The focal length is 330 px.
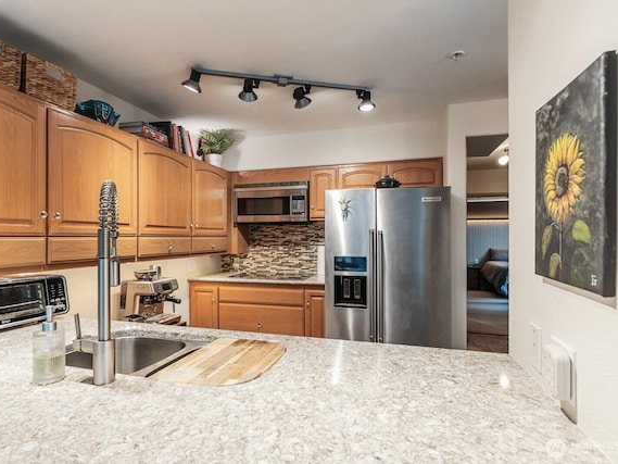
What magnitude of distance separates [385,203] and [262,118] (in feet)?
4.46

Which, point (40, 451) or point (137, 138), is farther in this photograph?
point (137, 138)

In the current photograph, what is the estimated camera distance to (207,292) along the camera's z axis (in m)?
3.19

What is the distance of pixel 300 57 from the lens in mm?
1991

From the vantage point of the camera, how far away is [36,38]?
1.73 m

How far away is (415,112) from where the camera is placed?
2.96 metres

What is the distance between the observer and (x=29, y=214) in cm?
151

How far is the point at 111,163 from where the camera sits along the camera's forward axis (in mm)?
1965

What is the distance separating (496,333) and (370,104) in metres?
3.19

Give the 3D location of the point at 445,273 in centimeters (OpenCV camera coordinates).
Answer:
(105, 32, 259)

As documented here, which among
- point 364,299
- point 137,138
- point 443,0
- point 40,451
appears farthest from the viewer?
point 364,299

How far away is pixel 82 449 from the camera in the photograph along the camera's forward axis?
24.5 inches

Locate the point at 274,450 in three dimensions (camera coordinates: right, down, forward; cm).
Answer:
(-7, 41, 62)

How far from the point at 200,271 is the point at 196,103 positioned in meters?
1.65

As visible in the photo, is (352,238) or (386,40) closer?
(386,40)

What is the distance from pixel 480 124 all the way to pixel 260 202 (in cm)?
211

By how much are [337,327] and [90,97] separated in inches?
98.1

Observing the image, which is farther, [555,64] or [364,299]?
[364,299]

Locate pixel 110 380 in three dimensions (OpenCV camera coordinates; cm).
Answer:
(-55, 41, 91)

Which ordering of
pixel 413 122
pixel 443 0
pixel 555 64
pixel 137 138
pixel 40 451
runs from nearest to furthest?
pixel 40 451, pixel 555 64, pixel 443 0, pixel 137 138, pixel 413 122

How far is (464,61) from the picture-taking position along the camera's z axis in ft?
6.87

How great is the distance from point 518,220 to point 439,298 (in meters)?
1.71

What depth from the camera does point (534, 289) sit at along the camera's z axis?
3.00ft
